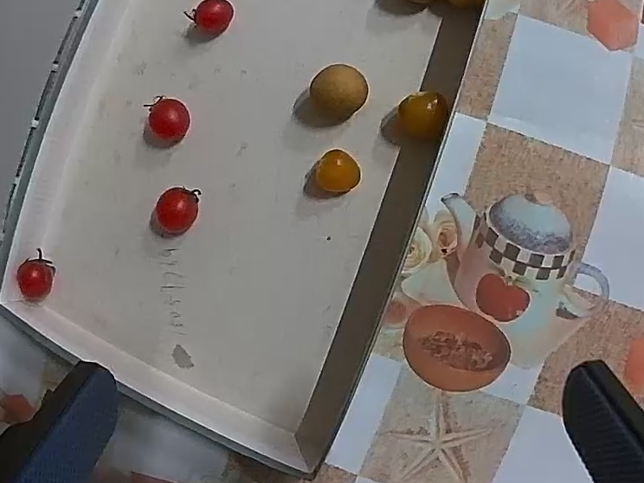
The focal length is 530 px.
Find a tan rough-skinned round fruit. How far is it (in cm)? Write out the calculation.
Pixel: (339, 91)
Edge pixels: (318, 73), (361, 106)
Size in the image = √((361 - 318)² + (106 - 73)²) = 54 px
Real size ≈ 2.5 cm
Distance = focal length × real size / size in the image = 530 × 2.5 / 54 = 24.5 cm
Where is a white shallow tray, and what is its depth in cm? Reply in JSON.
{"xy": [243, 325], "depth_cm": 26.3}
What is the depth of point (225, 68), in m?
0.276
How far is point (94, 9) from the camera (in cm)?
26.8
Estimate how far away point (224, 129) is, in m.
0.272
